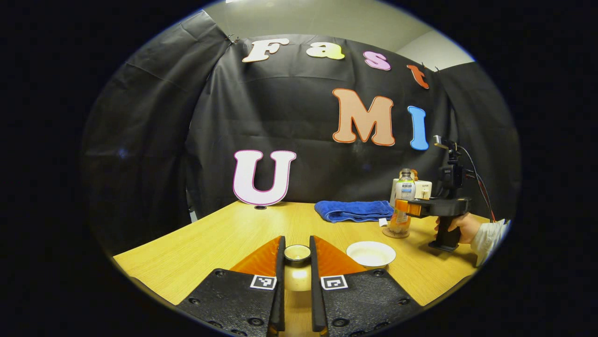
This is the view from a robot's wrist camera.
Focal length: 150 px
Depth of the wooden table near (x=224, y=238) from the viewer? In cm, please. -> Its depth is about 28.4 cm.
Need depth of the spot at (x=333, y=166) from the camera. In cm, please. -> Somewhere near 70.1 cm.
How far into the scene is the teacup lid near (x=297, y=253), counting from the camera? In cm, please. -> That's 11.4 cm.
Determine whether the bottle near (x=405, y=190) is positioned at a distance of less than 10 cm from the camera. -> No.
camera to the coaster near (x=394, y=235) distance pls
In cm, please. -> The camera is 31.0 cm from the coaster near (x=394, y=235).
